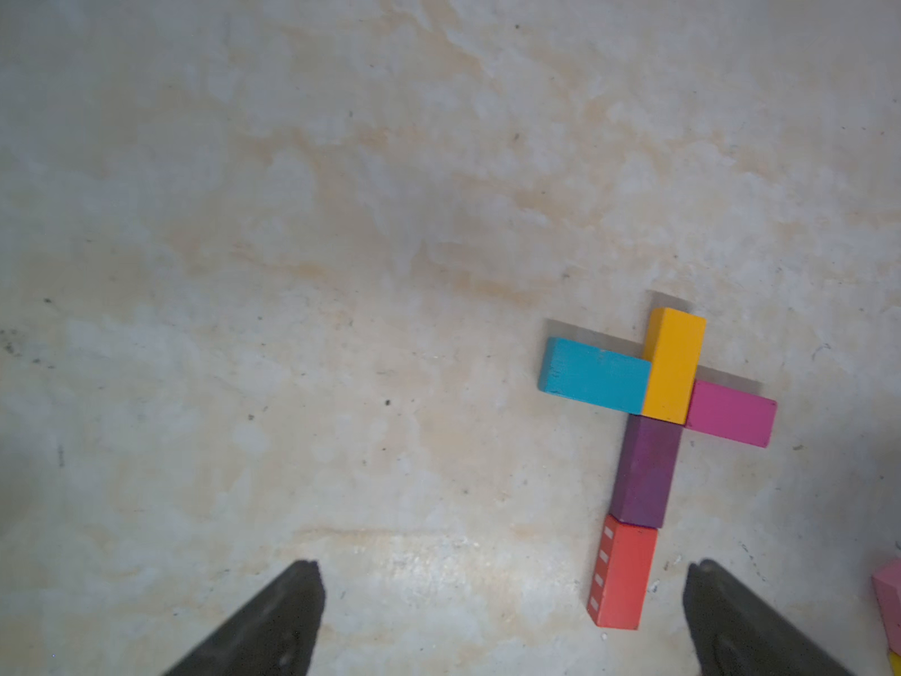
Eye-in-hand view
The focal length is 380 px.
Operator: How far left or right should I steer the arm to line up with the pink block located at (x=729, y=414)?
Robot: Right: 5.6 inches
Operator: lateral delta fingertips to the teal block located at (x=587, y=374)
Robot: Right: 2.1 inches
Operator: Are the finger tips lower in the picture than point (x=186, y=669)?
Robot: No
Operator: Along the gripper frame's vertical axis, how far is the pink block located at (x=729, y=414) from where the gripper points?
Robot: Down: 1.7 inches
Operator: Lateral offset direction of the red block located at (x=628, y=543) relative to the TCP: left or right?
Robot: Right
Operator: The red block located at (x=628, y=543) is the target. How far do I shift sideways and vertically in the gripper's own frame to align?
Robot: Right: 3.1 inches, then down: 4.0 inches
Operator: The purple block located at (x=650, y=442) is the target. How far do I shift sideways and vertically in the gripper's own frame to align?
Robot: Right: 3.6 inches, then down: 2.1 inches
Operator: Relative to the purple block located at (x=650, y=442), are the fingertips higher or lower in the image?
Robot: Lower
